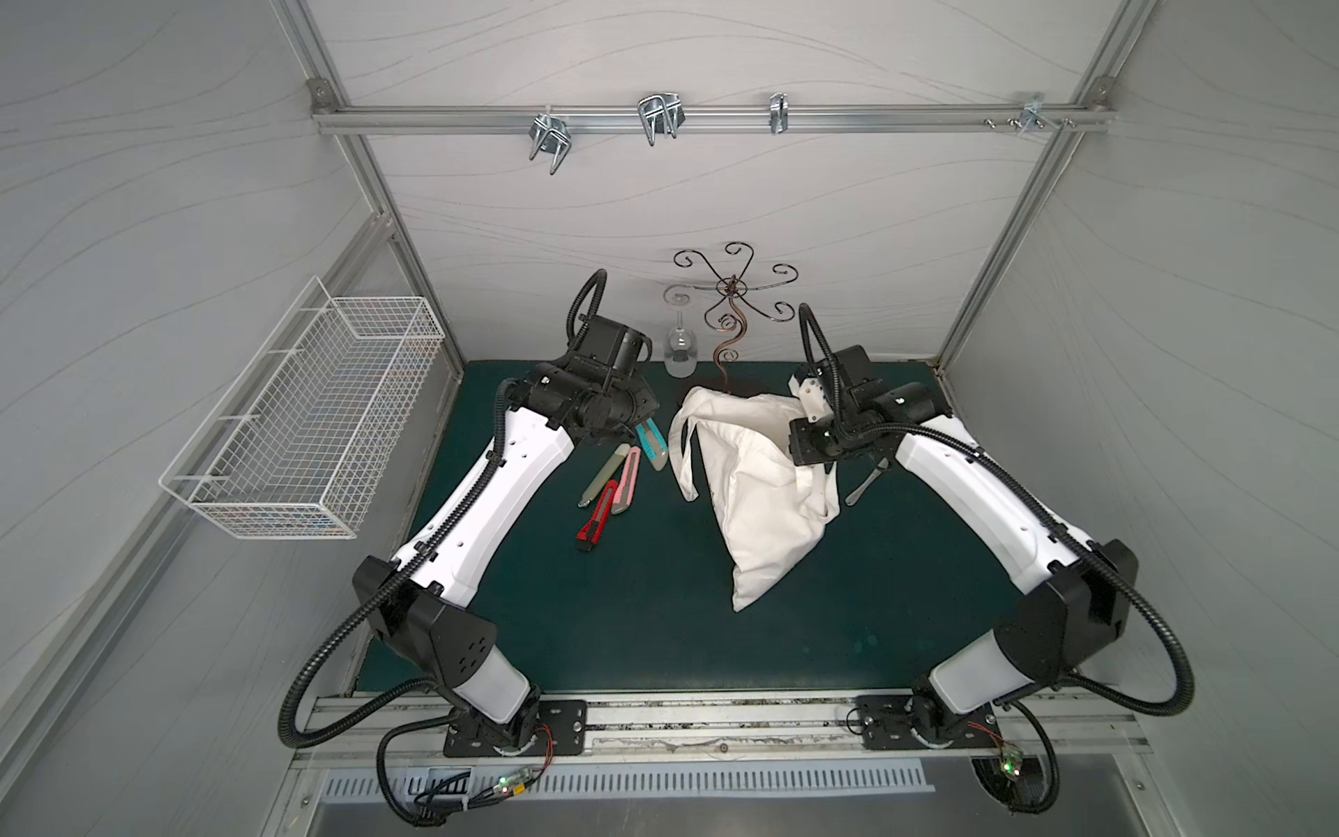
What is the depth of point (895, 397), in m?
0.57
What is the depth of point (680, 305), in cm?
87.3
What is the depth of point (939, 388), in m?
1.21
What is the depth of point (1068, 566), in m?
0.44
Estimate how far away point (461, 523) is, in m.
0.44
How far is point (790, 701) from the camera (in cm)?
78.9
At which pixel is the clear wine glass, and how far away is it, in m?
(678, 348), 0.970 m
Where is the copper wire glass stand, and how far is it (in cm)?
(724, 313), 85.5 cm
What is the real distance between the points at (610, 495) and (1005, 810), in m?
0.76
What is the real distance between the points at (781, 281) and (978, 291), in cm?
48.9
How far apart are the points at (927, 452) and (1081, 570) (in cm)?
16.8
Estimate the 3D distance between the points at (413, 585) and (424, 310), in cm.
49.3
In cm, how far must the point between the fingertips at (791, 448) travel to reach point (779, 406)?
7.1
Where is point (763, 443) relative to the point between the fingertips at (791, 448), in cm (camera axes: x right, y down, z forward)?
-5.5, -1.3, -6.0
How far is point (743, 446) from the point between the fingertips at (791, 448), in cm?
10.5
